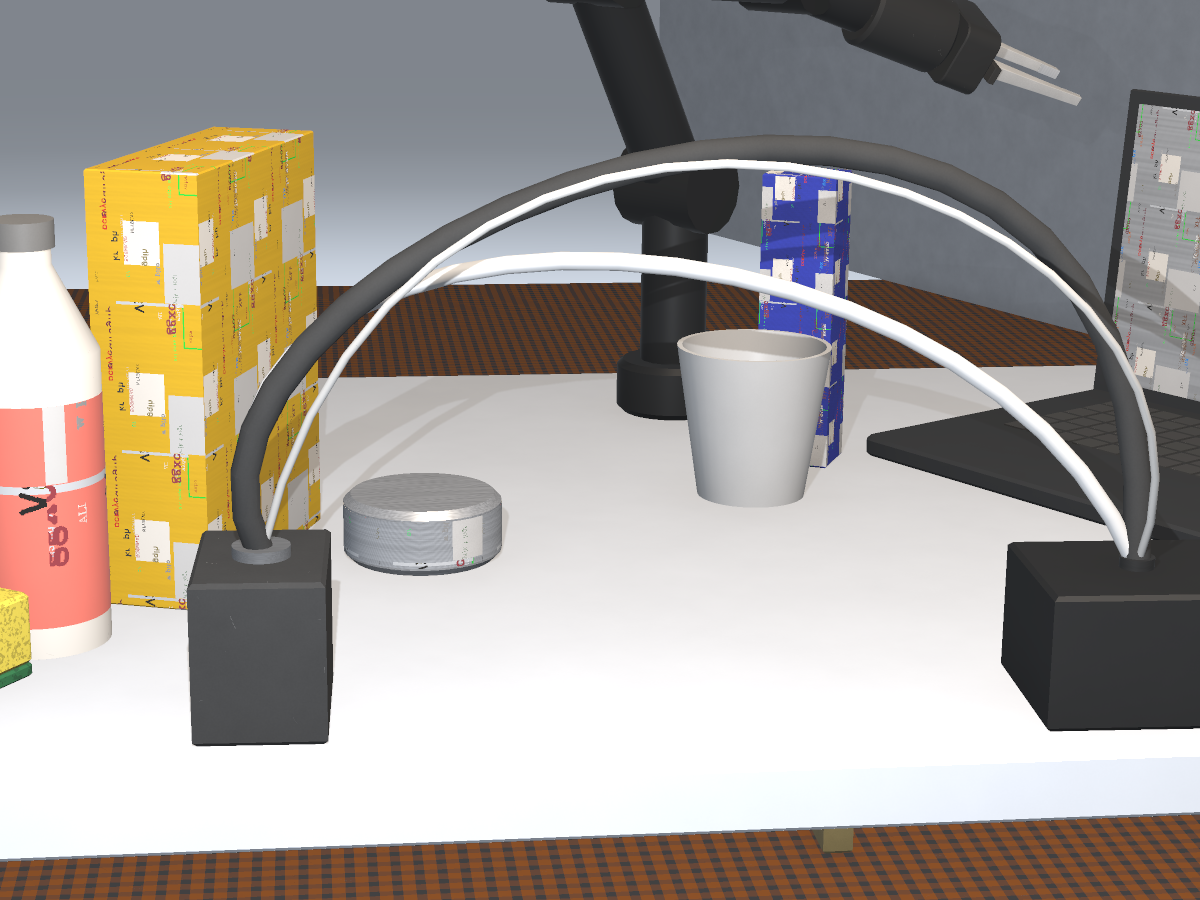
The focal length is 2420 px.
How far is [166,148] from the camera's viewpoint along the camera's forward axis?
123.7cm

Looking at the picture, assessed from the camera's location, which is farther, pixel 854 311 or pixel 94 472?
pixel 94 472

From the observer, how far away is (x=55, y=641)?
44.89 inches

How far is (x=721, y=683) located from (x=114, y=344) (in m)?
0.340

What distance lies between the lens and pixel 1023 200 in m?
5.475

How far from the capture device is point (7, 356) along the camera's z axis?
1.104 meters

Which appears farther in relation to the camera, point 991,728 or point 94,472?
point 94,472

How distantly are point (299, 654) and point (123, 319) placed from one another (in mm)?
238

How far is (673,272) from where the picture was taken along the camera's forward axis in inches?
41.43

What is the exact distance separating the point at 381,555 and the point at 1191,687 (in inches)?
16.91

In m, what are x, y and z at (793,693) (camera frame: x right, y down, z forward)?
(0.089, 0.111, 1.108)

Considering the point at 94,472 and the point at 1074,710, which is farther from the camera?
the point at 94,472

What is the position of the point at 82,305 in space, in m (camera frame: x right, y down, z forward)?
(-1.181, -0.330, 5.527)

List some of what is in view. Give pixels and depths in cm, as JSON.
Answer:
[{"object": "bottle", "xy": [50, 449], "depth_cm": 111.7}, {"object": "can", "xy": [422, 524], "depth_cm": 126.0}]

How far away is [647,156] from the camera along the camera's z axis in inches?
40.05

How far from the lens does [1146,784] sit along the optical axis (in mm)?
1045

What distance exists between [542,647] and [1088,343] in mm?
4243

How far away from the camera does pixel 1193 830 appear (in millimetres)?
2735
